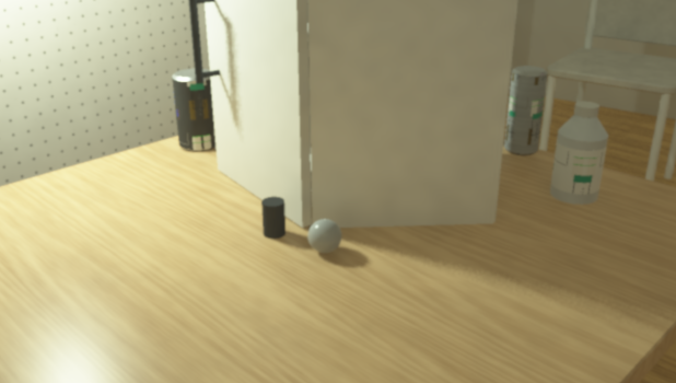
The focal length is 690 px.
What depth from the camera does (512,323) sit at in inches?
26.88

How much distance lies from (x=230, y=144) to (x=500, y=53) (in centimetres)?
40.1

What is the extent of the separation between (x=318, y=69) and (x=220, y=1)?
0.203m

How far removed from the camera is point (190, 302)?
71.8 cm

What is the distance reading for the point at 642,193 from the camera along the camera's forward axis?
963 mm

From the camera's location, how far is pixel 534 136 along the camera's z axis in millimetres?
1077

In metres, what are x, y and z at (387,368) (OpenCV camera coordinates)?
(0.045, 0.159, 0.621)

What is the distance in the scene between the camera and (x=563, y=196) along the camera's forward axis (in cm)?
93.4

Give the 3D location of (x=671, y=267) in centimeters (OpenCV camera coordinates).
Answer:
(37.8, 8.6, 77.9)

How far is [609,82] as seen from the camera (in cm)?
230.5

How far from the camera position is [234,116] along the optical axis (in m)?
0.944

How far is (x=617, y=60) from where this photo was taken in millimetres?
2512

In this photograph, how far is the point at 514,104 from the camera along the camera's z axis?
106.5 centimetres

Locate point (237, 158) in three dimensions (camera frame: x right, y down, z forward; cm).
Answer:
(-14.1, -4.7, 96.8)

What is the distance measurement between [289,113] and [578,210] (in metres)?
0.406

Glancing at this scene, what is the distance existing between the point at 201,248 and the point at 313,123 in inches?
7.88
